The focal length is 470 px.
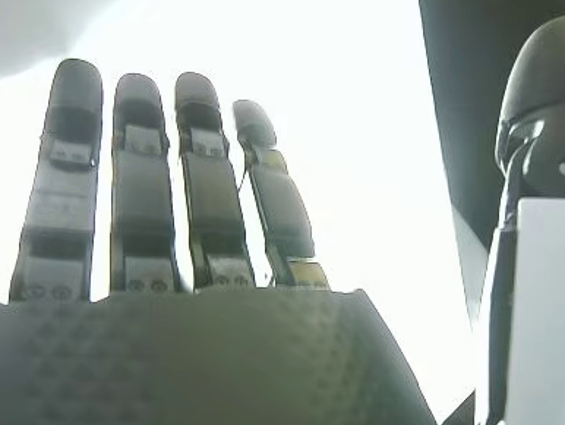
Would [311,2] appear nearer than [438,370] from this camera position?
Yes

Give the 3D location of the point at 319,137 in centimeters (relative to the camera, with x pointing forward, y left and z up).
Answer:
(43.8, -3.5, 7.0)

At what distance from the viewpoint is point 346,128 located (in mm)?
448

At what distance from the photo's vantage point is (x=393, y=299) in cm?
53.5

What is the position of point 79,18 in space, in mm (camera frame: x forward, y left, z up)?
(331, 138, 132)

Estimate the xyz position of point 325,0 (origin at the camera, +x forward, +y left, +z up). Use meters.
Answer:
(0.405, -0.037, 0.180)

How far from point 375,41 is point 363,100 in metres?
0.05

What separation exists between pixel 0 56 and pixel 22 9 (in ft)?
0.11

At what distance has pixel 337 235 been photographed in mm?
479

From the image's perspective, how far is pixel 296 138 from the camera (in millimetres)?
428

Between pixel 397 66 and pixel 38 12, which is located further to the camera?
pixel 397 66

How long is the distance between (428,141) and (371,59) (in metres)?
0.12

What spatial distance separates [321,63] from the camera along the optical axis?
0.42 metres

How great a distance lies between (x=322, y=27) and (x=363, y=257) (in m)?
0.23

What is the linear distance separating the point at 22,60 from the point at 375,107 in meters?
0.30

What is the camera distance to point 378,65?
444 mm

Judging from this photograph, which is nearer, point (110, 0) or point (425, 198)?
point (110, 0)

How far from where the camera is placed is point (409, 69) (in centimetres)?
46.2

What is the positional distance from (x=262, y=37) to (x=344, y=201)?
174 millimetres

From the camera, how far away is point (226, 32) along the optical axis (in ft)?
1.24

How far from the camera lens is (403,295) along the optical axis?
54.2 cm
